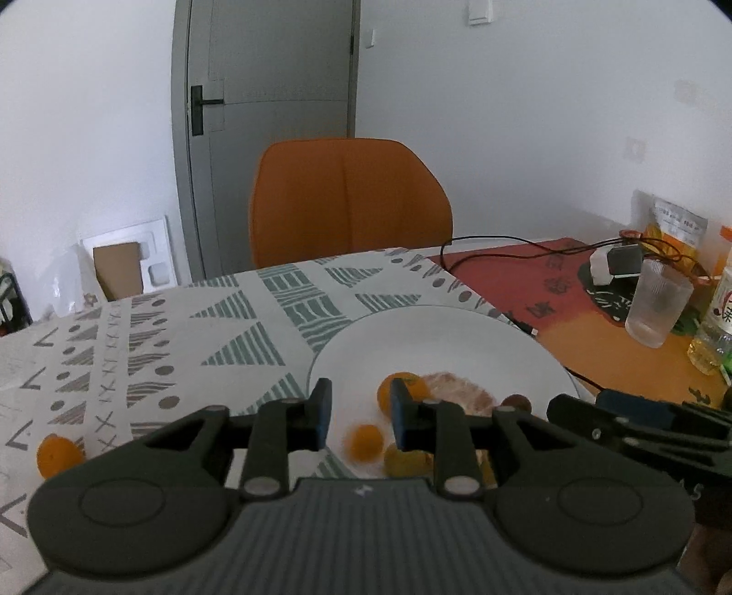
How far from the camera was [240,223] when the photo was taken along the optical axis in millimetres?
1532

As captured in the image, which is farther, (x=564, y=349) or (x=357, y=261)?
(x=357, y=261)

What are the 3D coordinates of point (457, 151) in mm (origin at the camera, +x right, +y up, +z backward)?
(319, 516, -1030)

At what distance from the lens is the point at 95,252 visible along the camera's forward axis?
3.907 ft

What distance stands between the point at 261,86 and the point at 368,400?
1.534m

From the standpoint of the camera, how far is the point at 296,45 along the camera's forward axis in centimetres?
122.0

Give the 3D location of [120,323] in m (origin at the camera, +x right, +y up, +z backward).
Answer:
(-0.287, -0.021, -0.328)

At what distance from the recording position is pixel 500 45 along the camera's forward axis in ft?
2.338

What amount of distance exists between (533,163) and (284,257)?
69.6cm

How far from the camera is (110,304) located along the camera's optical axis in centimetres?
36.4

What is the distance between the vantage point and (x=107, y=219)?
3.927 feet

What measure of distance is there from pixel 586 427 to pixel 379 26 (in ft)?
5.463

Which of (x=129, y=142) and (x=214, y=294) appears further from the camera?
(x=129, y=142)

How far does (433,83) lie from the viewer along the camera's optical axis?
1.011 m

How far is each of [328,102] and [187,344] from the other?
1532 mm

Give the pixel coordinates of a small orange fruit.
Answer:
(363, 441)

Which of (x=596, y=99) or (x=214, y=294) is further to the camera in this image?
(x=596, y=99)

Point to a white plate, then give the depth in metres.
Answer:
(438, 333), 0.305 metres

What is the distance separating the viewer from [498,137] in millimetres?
861
